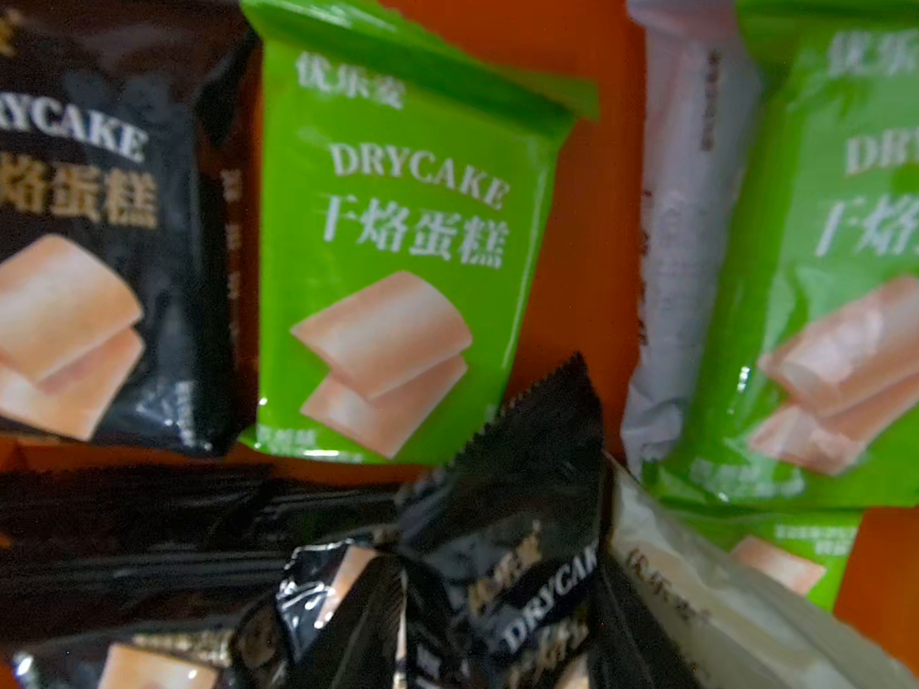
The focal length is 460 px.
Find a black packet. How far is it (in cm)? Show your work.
Location: (500, 515)
Opposite edges: (399, 538), (597, 554)
Apparent size = √((597 - 399)² + (554 - 538)²) = 199 px
True size ≈ 3.3 cm
Distance = focal length · true size / apparent size = 460 · 3.3 / 199 = 7.6 cm
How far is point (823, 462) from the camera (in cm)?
7.7
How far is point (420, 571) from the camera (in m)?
0.073
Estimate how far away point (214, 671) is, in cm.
8.1
